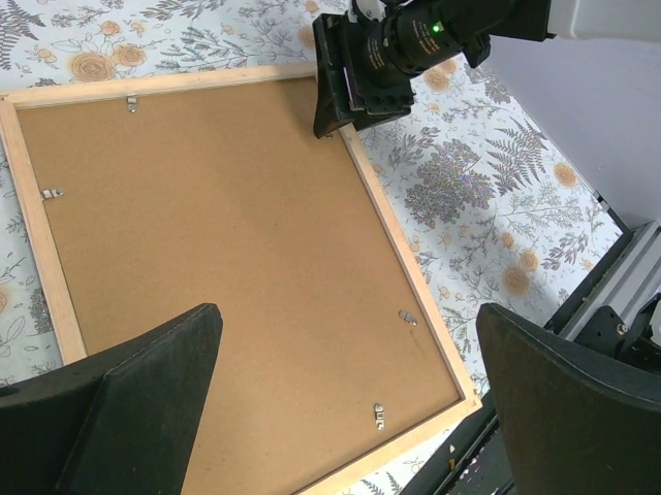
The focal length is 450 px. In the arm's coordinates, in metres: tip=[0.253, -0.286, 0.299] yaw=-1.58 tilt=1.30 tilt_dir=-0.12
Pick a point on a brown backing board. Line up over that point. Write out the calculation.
Brown backing board: at (214, 210)
Where the gripper would land: (237, 390)
Gap right in the image ≈ -0.042 m
Gap up in the image ≈ 0.170 m
Image right, in the arm's axes = (cos(yaw), sin(yaw)) = (cos(-1.58), sin(-1.58)) = (-0.009, -1.000)
Image up, in the arm's axes = (-sin(yaw), cos(yaw)) = (1.000, -0.009)
Move = gap right × image right + gap up × image up = -0.042 × (-0.009, -1.000) + 0.170 × (1.000, -0.009) = (0.170, 0.040) m
New position = tip + move = (0.253, -0.286) + (0.170, 0.040) = (0.423, -0.246) m
Length of the move = √(0.170² + 0.040²) = 0.175 m
Lined up before the move (within 0.02 m)? 0.175 ≥ 0.02, so no
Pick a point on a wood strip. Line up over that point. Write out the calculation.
Wood strip: at (53, 278)
Where the gripper would land: (237, 390)
Gap right in the image ≈ -0.162 m
Gap up in the image ≈ 0.083 m
Image right, in the arm's axes = (cos(yaw), sin(yaw)) = (cos(-1.58), sin(-1.58)) = (-0.009, -1.000)
Image up, in the arm's axes = (-sin(yaw), cos(yaw)) = (1.000, -0.009)
Move = gap right × image right + gap up × image up = -0.162 × (-0.009, -1.000) + 0.083 × (1.000, -0.009) = (0.084, 0.161) m
New position = tip + move = (0.253, -0.286) + (0.084, 0.161) = (0.337, -0.125) m
Length of the move = √(0.084² + 0.161²) = 0.182 m
Lined up before the move (within 0.02 m)? 0.182 ≥ 0.02, so no
